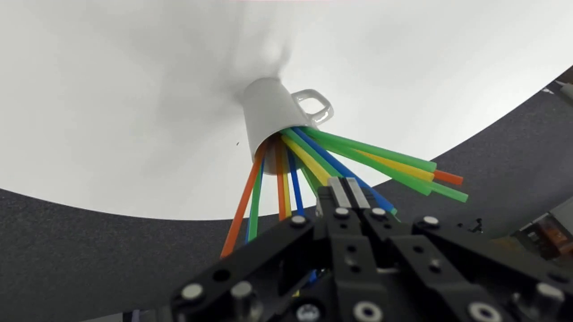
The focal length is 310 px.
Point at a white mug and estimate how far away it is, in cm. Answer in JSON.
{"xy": [273, 111], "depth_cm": 34.9}
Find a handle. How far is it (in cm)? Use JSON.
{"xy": [321, 116], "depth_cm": 36.5}
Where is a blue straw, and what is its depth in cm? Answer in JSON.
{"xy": [295, 177], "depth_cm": 38.0}
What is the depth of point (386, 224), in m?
0.122
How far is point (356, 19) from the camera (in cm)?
38.2
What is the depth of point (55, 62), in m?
0.308
